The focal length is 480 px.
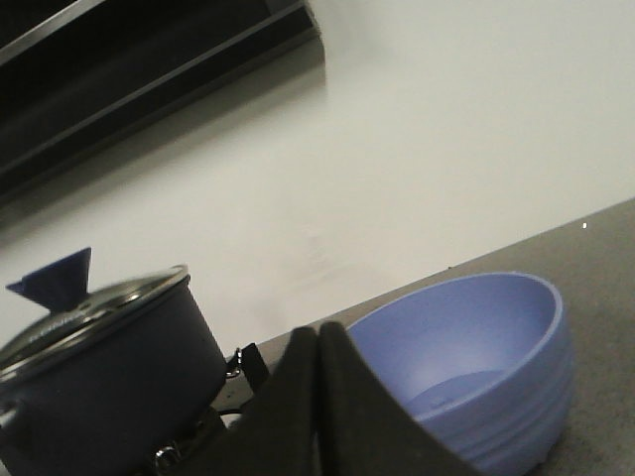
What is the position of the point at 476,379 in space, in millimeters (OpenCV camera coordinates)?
(99, 97, 311)

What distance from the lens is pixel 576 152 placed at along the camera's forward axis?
54.8 centimetres

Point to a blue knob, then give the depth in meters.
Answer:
(55, 279), 0.355 meters

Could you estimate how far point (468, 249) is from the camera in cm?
58.5

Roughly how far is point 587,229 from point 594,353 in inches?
9.17

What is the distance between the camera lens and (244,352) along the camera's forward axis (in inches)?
16.39

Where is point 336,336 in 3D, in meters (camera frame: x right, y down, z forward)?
(0.003, 0.023, 0.103)

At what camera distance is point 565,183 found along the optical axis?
1.824 feet

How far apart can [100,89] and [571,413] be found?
1.805ft

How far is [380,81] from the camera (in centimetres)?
56.0

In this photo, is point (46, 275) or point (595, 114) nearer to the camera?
point (46, 275)

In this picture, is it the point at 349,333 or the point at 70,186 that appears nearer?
the point at 349,333

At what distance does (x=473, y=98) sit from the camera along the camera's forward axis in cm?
55.1

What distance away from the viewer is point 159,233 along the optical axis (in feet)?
2.069

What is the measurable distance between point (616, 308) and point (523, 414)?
0.187 metres

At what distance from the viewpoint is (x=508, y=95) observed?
21.49 inches

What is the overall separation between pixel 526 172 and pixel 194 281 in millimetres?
429
